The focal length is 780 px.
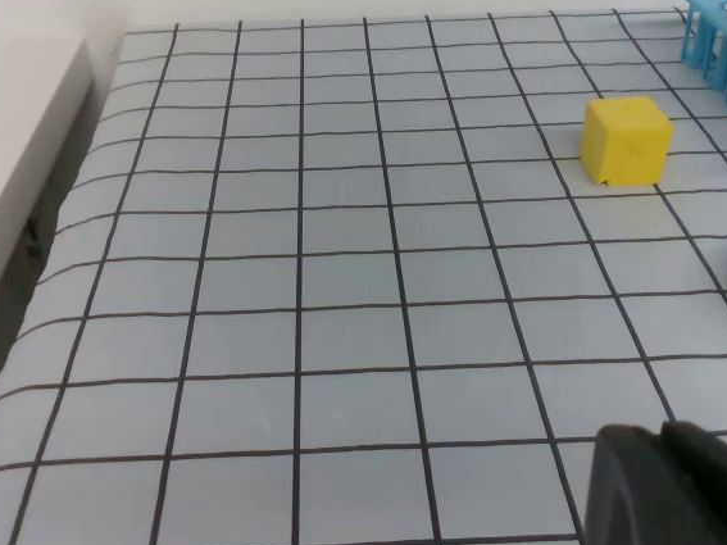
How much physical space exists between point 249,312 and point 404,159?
169mm

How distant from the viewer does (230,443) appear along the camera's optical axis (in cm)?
31.9

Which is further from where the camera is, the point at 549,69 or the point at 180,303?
the point at 549,69

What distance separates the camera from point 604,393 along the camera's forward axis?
1.117 feet

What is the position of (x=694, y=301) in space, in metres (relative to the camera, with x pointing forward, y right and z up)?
(0.387, 0.162, -0.015)

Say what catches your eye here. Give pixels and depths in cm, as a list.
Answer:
- yellow cube (627, 140): 44.8 cm

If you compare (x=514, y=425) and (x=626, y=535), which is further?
(x=514, y=425)

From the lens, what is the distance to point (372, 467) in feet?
1.015

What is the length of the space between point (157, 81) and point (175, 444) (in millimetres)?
357

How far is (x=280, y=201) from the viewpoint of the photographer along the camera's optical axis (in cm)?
46.2

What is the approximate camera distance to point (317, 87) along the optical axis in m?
0.583

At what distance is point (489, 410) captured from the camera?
0.332 m

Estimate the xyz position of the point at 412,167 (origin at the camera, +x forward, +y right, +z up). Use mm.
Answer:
(491, 31, 66)

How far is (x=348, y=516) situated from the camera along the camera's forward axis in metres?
0.292

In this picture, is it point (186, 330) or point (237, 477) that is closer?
point (237, 477)

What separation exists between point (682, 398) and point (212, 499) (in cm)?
20.1

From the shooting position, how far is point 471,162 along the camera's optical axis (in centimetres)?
49.5

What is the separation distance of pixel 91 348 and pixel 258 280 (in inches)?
3.47
